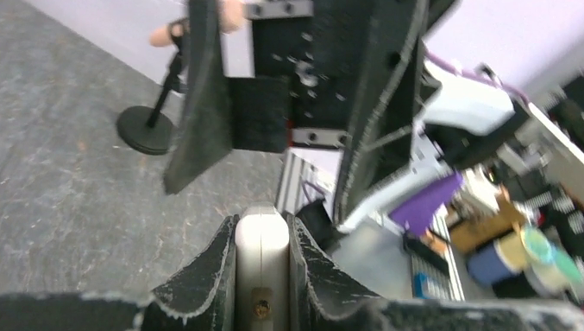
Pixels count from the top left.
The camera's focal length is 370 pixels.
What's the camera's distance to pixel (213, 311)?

6.3 centimeters

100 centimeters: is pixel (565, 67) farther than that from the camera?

No

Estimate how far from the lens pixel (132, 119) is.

68.2 centimeters

